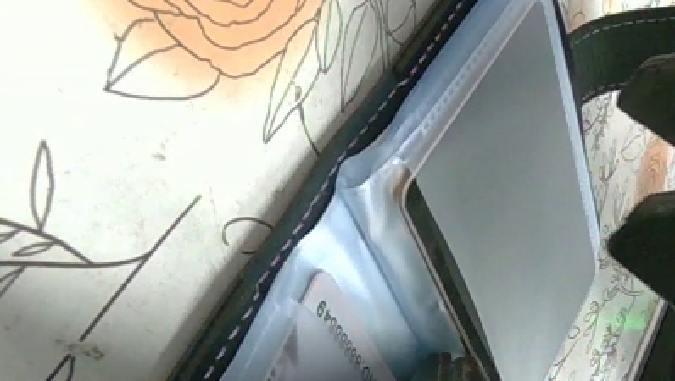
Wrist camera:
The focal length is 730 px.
Which has the larger distance to the camera, the spot at pixel <66, 319> or the spot at pixel <608, 222>? -> the spot at pixel <608, 222>
Please tell me whether the spot at pixel <297, 187> or the spot at pixel <591, 232> is farther from the camera. -> the spot at pixel <591, 232>
distance from camera to the spot at pixel <146, 288> in millimeters? -> 93 millimetres
Work out how far the spot at pixel <306, 68> is from the spot at pixel <591, 232>. Measure in millimeters. -> 104 millimetres
Work out how far the spot at pixel <608, 222> is from the spot at pixel <66, 319>. Measure in millimeters. -> 188 millimetres
